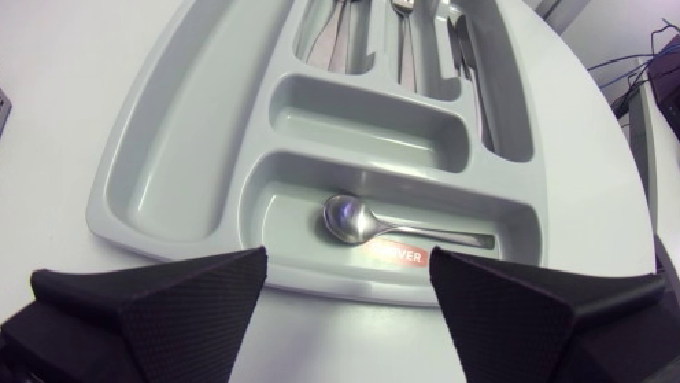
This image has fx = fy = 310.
[INFO] lens-to-small stainless-steel spoon located at (x=353, y=223) distance: 17.8cm.
[INFO] camera range to the knife located at (x=465, y=45): 28.9cm.
[INFO] relative depth the spot at pixel (x=566, y=89) wrt the grey moulded-plastic drawer organizer located at (x=161, y=179): 14.9cm.
[INFO] range the knife located at (x=465, y=45) to the small stainless-steel spoon located at (x=353, y=223): 24.1cm.
[INFO] 3D distance between the grey moulded-plastic drawer organizer located at (x=161, y=179) and the spot at pixel (x=566, y=89): 46.7cm.
